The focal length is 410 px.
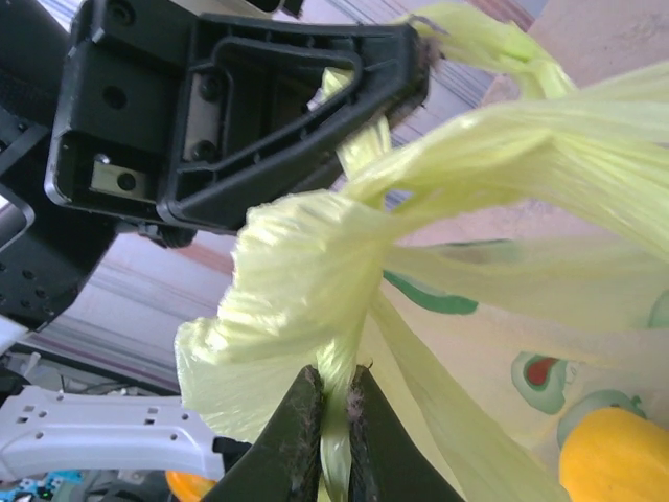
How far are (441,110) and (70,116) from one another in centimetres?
57.3

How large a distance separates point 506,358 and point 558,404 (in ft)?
0.18

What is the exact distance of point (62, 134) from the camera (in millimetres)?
116

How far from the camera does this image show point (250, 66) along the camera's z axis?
0.13 meters

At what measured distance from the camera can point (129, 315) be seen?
0.67m

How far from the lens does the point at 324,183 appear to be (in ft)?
0.40

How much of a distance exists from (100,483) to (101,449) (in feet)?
2.30

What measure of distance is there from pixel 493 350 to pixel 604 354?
85mm

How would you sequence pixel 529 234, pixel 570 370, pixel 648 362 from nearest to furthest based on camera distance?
pixel 648 362
pixel 570 370
pixel 529 234

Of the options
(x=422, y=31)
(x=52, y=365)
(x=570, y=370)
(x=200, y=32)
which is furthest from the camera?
(x=52, y=365)

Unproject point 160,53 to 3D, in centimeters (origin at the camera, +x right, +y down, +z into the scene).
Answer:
(-5.1, -5.8, 12.2)

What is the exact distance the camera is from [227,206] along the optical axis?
12.4 centimetres

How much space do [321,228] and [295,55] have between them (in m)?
0.05

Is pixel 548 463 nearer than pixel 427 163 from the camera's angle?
No

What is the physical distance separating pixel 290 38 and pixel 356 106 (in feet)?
0.10

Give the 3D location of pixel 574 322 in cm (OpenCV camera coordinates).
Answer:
(16.5, 5.0, 27.8)

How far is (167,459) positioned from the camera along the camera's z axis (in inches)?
13.74

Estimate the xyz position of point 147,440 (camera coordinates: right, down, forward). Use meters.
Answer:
(-0.155, 0.162, 0.344)

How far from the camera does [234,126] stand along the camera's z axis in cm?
12.6

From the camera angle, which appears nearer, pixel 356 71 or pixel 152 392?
pixel 356 71

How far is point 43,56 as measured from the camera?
5.98 inches

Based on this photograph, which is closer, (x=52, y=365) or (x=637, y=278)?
(x=637, y=278)

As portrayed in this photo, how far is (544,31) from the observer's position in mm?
477
